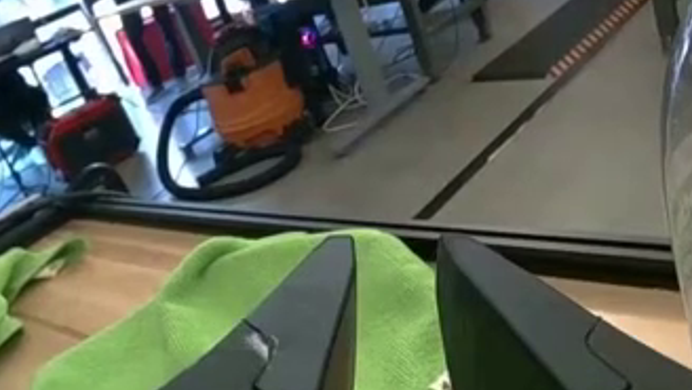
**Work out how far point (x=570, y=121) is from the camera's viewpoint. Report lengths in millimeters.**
2514

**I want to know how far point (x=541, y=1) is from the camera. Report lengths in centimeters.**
406.5

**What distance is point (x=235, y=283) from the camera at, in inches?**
16.9

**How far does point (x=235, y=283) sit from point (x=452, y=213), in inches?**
73.5

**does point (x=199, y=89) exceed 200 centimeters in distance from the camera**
yes

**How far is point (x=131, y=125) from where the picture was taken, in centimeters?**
415.1

